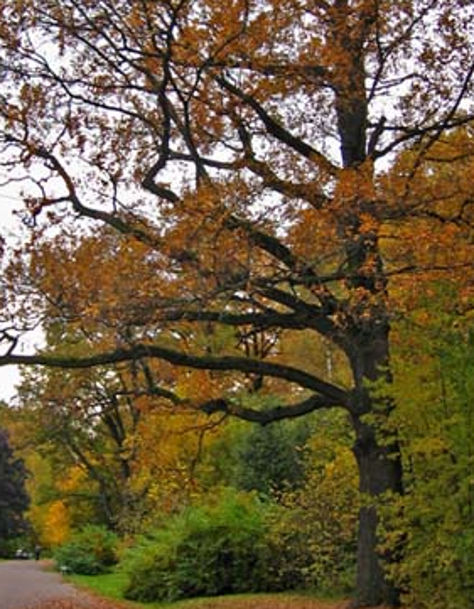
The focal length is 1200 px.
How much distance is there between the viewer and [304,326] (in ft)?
56.5

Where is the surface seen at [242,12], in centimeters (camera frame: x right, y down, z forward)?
(6, -362, 1470)

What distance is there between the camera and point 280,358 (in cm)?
3055

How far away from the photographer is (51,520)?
54695 millimetres

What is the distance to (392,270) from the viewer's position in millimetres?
15542

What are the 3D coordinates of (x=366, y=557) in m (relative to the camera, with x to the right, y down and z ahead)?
(1.89, 3.67, 17.81)

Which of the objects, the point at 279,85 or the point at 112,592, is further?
the point at 112,592

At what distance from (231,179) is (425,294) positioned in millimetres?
3256

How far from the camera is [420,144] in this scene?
1578 centimetres

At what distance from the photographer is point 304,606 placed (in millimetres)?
18826

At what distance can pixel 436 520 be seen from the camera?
620 inches

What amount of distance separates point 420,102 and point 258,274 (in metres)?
3.16

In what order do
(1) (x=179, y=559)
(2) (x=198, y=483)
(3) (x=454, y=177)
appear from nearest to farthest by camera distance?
(3) (x=454, y=177) < (1) (x=179, y=559) < (2) (x=198, y=483)

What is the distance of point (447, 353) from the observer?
50.0ft

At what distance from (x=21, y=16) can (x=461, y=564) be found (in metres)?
9.25

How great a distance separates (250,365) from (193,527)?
7.39m

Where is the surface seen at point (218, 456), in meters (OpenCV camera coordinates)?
(-0.46, 3.73, 29.99)

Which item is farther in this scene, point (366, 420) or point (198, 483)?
point (198, 483)

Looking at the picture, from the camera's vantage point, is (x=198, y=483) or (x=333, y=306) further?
(x=198, y=483)

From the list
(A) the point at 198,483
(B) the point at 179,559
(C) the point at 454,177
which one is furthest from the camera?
(A) the point at 198,483

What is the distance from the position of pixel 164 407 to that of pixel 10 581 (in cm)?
1575

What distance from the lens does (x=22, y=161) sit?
1682 centimetres

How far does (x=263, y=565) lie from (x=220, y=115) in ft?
32.6
